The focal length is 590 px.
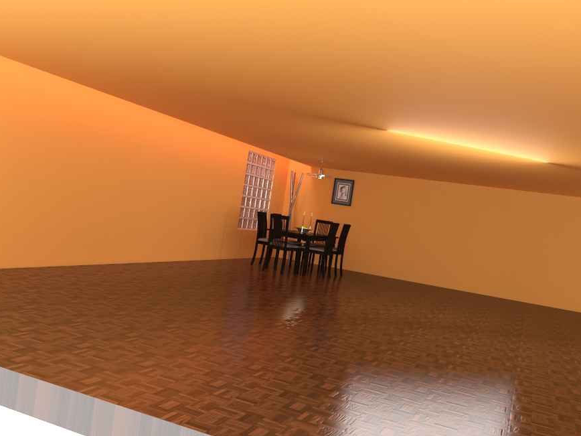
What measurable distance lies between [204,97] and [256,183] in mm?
4781

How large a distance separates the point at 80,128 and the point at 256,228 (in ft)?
14.6

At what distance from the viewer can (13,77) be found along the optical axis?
5.09m

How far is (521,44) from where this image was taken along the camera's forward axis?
2511 millimetres

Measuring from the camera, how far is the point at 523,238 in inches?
366

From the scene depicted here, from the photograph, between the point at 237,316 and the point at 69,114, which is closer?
the point at 237,316

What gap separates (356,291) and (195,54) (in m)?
4.60

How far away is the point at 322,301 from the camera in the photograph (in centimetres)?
616

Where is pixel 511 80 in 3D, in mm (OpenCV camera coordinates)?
(1142, -711, 3078)

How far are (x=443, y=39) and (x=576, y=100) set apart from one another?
45.5 inches

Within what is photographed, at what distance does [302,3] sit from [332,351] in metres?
2.32

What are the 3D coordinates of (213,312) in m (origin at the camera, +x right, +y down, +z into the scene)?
(-0.61, 0.74, 4.66)

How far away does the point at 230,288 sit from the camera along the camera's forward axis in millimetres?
6051

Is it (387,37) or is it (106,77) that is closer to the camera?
(387,37)

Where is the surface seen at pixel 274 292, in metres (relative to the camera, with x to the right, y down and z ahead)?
(-0.17, 0.79, 6.28)

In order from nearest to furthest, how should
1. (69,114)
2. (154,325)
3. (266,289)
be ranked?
(154,325) → (69,114) → (266,289)

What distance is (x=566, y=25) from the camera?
223cm

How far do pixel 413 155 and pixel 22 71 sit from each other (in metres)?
4.13

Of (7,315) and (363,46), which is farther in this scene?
(7,315)

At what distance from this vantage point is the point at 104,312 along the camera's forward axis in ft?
13.4

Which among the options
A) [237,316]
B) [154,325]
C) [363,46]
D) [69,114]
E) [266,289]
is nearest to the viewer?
[363,46]

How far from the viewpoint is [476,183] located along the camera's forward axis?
9.16 metres

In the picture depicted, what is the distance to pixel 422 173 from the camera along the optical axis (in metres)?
8.95
